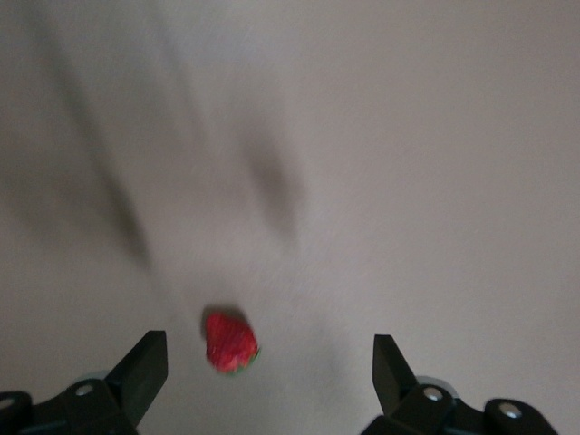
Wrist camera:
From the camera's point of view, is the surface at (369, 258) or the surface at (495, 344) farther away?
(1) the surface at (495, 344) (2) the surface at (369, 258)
1
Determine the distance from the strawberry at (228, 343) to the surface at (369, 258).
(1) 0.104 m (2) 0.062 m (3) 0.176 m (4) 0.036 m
1
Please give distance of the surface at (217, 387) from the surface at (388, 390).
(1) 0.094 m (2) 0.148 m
2
